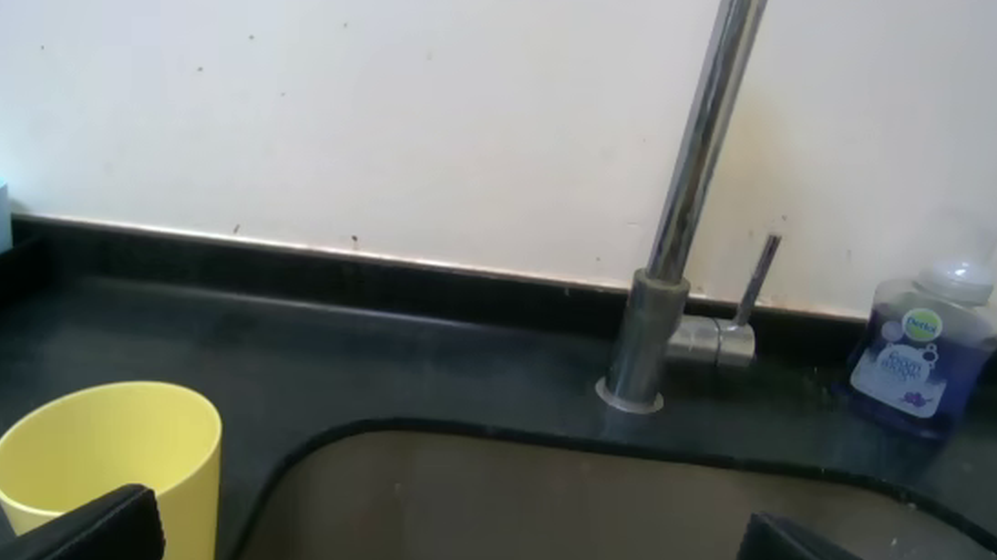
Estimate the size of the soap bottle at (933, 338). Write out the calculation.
True size ≈ 12.9 cm
Opposite edges: (899, 428), (963, 261)
Apparent size = sqrt((963 - 899)^2 + (428 - 261)^2) = 179 px
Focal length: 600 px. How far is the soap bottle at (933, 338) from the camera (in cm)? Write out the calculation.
Distance = focal length * true size / apparent size = 600 * 12.9 / 179 = 43.2 cm
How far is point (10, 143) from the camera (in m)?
0.487
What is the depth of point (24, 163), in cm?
49.4
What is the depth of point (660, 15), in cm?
42.4
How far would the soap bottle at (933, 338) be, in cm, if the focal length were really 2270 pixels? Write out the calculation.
Distance = focal length * true size / apparent size = 2270 * 12.9 / 179 = 163.6 cm
